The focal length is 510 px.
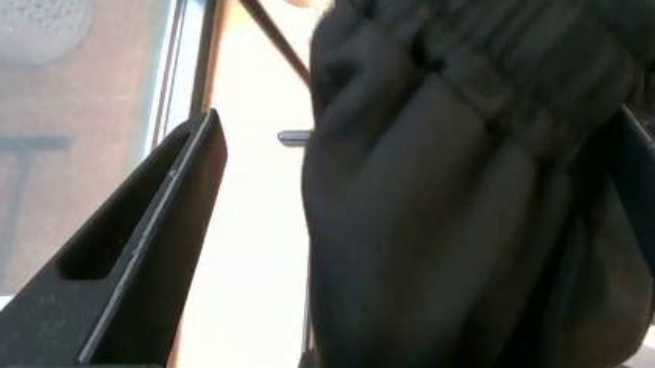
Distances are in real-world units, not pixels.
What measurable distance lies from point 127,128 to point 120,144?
47mm

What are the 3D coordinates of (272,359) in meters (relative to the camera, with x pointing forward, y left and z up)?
(1.250, 0.123, -0.411)

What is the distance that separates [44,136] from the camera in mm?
1051

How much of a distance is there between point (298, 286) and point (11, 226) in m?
0.599

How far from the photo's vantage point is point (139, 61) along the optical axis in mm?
1332

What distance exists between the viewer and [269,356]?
4.109ft

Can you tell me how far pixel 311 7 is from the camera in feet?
3.638

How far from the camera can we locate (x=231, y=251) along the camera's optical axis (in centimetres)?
132.8

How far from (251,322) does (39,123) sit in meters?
0.635

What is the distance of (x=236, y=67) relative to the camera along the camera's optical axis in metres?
1.434

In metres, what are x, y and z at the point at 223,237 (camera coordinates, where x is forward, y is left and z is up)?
(1.341, 0.255, -0.133)

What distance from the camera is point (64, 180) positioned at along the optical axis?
3.626 feet

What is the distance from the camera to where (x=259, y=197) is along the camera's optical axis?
1337 millimetres

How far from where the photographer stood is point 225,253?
4.372 ft

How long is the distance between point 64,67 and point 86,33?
4.30 inches

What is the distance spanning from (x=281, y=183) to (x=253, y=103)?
9.53 inches

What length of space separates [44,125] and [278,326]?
66.7 cm

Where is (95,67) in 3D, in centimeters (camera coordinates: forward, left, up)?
(118.0, 51.3, 26.4)
